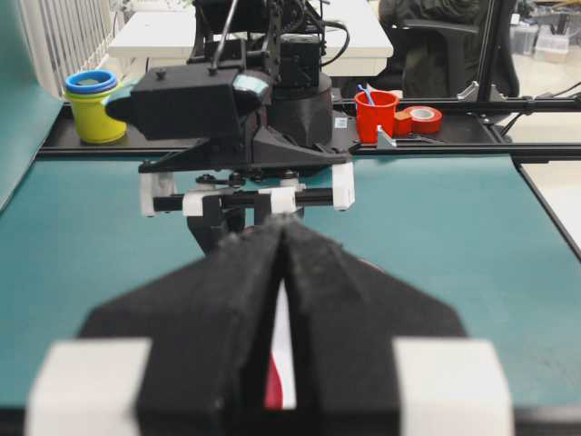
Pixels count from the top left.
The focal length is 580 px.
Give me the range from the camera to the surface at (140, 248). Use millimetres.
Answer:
Approximately 632 millimetres.
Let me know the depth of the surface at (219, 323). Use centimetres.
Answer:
The camera is 6.3 centimetres from the surface at (219, 323).
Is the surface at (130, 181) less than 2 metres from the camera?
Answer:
yes
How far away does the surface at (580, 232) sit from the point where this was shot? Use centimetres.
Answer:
Depth: 71.2 centimetres.
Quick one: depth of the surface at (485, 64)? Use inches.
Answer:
36.6 inches.
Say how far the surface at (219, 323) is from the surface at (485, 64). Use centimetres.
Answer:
They're about 96.5 centimetres apart.
